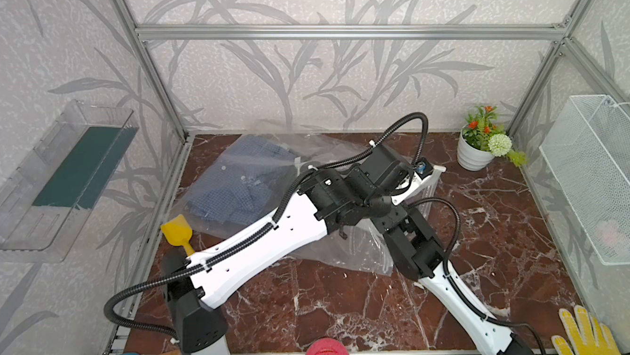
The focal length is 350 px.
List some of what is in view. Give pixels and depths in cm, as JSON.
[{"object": "potted flower plant", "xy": [482, 139], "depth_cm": 102.6}]
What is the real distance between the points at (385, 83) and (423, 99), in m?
0.152
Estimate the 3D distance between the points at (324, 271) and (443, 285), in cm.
33.4
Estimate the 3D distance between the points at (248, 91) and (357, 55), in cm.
37.4
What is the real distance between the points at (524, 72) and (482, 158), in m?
0.304
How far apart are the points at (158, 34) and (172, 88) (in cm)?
20.6
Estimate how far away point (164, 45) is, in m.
1.005
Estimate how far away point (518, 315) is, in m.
0.847
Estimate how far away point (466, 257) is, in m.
0.941
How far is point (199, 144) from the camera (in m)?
1.204
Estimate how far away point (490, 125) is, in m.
1.049
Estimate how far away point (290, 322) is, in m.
0.830
